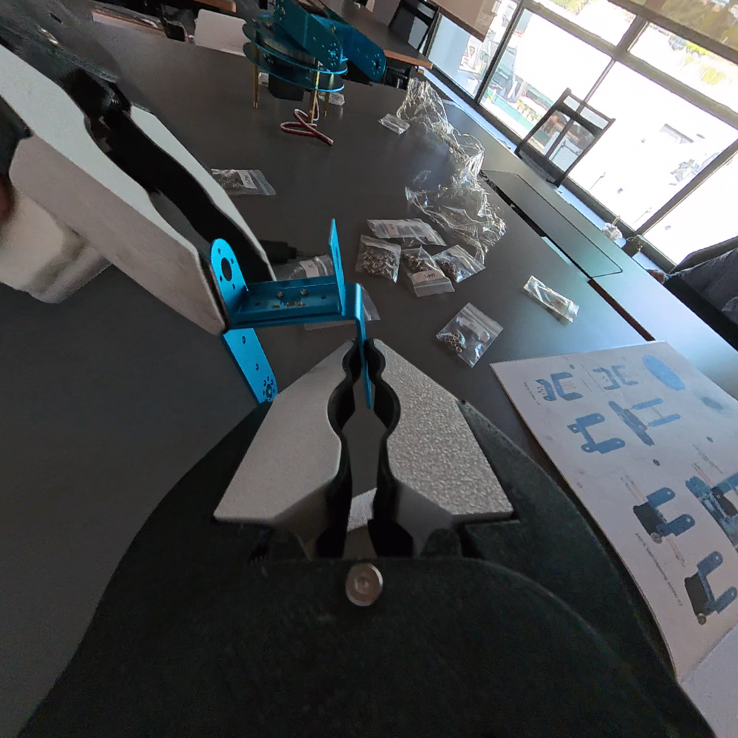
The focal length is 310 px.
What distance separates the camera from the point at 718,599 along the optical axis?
0.629ft

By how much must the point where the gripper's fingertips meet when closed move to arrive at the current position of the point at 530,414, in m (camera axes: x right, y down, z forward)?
(0.128, 0.049, 0.088)

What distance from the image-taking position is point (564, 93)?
2.05m

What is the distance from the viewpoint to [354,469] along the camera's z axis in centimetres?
17.8

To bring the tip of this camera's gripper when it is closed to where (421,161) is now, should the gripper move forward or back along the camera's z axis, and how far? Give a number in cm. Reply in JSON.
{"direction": "forward", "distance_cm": 29.8}

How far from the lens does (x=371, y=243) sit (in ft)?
0.98

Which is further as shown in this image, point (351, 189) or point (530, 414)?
point (351, 189)

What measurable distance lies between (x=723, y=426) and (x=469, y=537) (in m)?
0.39

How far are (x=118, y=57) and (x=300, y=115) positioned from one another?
0.21 metres

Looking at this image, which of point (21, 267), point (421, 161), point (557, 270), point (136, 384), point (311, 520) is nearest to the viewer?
point (311, 520)

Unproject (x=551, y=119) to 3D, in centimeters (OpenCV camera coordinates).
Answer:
(126.9, -173.4, 215.4)

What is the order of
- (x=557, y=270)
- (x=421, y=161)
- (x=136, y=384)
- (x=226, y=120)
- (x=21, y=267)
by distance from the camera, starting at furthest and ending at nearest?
(x=421, y=161) > (x=557, y=270) > (x=226, y=120) > (x=136, y=384) > (x=21, y=267)

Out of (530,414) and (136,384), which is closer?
(136,384)

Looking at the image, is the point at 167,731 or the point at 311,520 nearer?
the point at 167,731

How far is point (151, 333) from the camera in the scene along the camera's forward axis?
7.30 inches

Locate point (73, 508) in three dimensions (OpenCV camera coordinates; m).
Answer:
(-0.126, 0.060, 0.132)

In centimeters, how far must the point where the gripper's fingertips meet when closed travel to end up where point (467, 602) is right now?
11.7

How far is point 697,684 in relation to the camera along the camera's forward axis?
6.56 inches

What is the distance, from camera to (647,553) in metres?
0.19

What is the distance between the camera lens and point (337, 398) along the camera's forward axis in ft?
0.32

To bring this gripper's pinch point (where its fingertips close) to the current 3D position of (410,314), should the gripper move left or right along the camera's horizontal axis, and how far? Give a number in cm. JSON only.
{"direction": "right", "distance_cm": 3.7}

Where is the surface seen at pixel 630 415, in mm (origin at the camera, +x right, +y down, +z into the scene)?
(229, 41, 271)

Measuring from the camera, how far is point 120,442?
0.15 metres

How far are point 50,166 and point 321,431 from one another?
0.327ft

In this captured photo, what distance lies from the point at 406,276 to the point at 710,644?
0.32 metres

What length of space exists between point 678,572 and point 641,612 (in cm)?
3.7

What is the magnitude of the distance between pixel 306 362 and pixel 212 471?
13.6 cm
